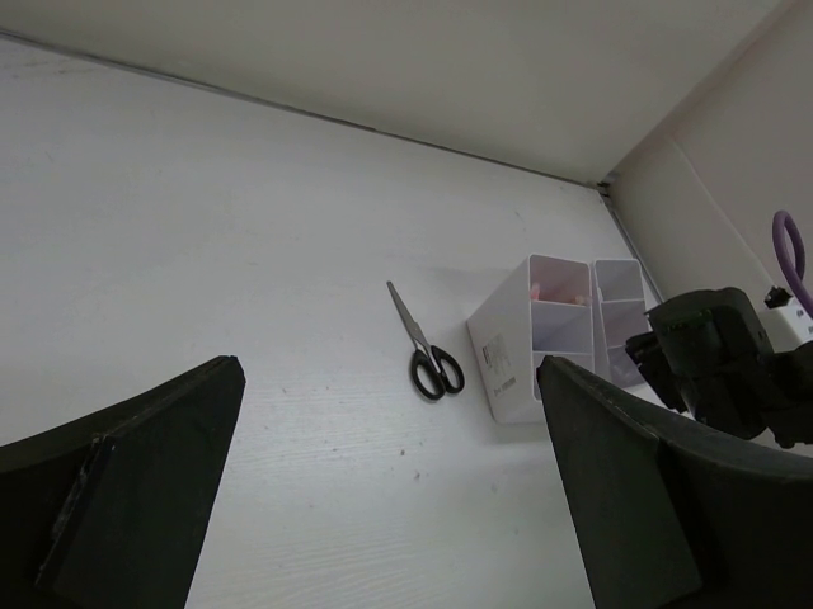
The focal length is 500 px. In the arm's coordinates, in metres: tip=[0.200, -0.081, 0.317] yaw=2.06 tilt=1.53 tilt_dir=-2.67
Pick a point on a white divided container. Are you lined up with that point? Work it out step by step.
White divided container: at (515, 330)
Where the gripper would land, going straight down: (224, 553)
Offset right in the image ≈ 0.248 m
Offset up in the image ≈ 0.230 m
Image right, in the arm's axes = (cos(yaw), sin(yaw)) = (cos(2.06), sin(2.06)) = (-0.470, 0.883)
Image up, in the arm's axes = (-sin(yaw), cos(yaw)) = (-0.883, -0.470)
Move = offset right * image right + offset up * image up = 0.248 * (-0.470, 0.883) + 0.230 * (-0.883, -0.470) = (-0.320, 0.111) m
New position = tip + move = (0.200, -0.081) + (-0.320, 0.111) = (-0.120, 0.030) m
Length of the move = sqrt((-0.320)^2 + 0.111^2) = 0.339 m
Lined up (within 0.02 m)? 0.339 >= 0.02, so no
